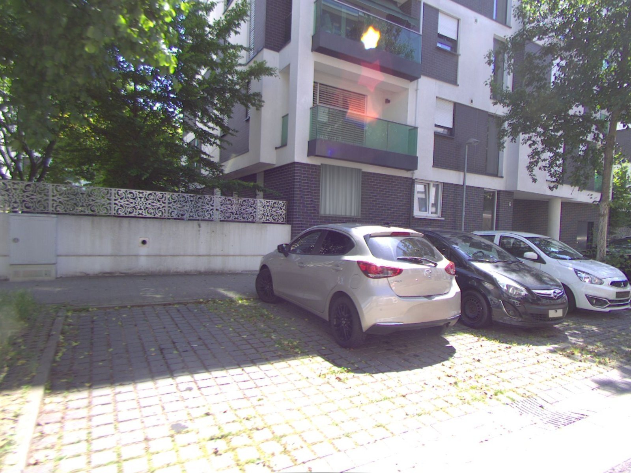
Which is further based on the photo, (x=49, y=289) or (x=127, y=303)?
(x=49, y=289)

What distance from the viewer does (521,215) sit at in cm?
1895

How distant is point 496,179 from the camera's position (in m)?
15.4

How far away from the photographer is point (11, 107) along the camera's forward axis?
4.34 m

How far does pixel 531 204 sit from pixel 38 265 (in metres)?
19.9

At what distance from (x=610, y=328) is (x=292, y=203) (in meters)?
7.66

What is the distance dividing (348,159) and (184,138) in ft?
15.6

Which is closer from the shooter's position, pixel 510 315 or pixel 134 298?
pixel 510 315

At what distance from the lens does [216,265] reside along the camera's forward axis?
400 inches

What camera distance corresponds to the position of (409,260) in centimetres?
461

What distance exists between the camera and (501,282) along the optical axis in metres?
5.66

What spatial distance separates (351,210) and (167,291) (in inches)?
253

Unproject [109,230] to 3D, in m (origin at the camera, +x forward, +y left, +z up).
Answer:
(8.92, 4.67, 0.13)

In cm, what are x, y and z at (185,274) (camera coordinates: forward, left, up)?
(918, 304, -86)

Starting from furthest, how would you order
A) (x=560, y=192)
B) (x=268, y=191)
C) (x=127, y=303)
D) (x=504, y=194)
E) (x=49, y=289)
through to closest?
(x=560, y=192)
(x=504, y=194)
(x=268, y=191)
(x=49, y=289)
(x=127, y=303)

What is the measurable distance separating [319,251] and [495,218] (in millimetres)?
12514

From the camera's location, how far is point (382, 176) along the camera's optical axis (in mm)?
12552

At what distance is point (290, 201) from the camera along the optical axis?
11026 millimetres

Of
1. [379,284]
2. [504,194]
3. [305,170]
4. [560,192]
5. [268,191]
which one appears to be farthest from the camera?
[560,192]

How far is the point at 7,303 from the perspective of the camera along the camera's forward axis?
16.8 feet

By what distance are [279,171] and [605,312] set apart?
861 centimetres

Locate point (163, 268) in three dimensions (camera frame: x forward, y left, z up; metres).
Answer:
(9.52, 3.68, -0.74)

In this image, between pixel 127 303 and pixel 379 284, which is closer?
pixel 379 284
